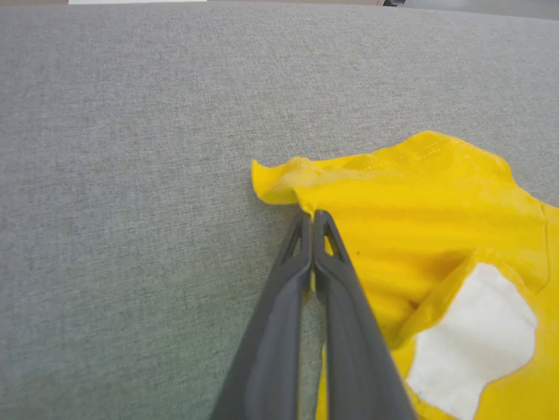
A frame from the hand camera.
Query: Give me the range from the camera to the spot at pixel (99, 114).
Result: 0.149 metres.
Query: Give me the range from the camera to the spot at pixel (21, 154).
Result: 0.137 metres.
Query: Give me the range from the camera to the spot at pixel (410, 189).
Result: 0.139 metres.
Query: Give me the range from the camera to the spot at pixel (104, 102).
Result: 0.152 metres.
